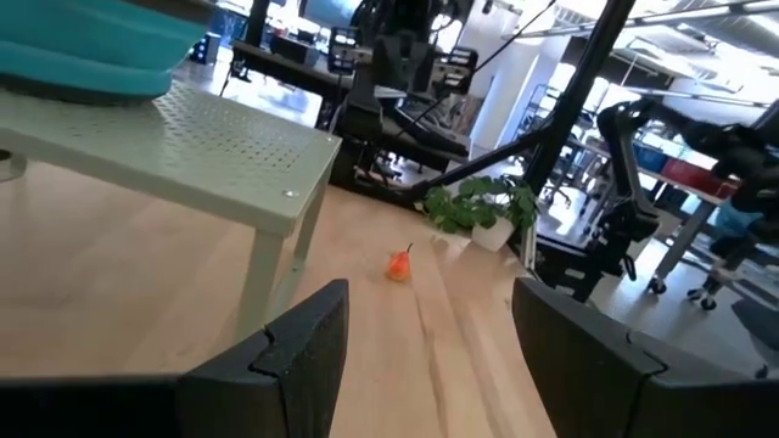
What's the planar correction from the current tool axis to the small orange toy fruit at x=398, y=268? left by 4 millimeters; down by 168 millimeters
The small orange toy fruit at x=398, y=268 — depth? ~497 millimeters
